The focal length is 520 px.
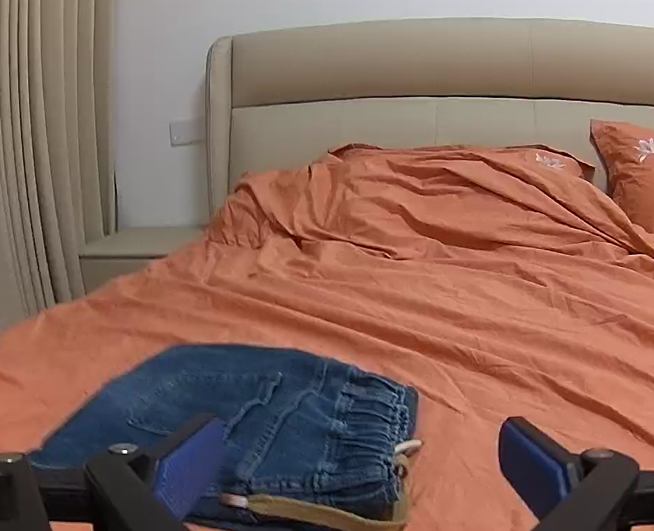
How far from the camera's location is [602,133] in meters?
1.205

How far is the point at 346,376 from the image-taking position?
0.507 meters

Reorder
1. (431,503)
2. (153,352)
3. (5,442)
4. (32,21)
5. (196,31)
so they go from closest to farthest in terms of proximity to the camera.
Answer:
(431,503)
(5,442)
(153,352)
(32,21)
(196,31)

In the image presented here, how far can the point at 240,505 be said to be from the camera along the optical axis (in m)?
0.353

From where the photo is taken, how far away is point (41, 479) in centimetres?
8.0

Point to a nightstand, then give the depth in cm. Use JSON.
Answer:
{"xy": [130, 253], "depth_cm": 151.9}

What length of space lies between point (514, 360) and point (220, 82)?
1.287 meters

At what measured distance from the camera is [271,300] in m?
0.792

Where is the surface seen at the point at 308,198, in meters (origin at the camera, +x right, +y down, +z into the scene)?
(-0.044, -0.153, 1.203)

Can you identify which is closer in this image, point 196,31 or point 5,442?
point 5,442

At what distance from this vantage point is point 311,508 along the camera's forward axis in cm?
34.7

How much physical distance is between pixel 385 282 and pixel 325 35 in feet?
2.977

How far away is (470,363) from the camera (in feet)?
1.929

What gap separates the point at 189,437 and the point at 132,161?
1889mm

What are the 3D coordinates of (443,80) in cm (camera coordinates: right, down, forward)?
(31.5, -51.4, 136.1)

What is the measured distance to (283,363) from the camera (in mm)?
542

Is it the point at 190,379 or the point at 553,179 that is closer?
the point at 190,379

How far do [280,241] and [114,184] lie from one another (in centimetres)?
99.6

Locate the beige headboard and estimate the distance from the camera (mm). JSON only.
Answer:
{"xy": [511, 84], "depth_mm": 1311}
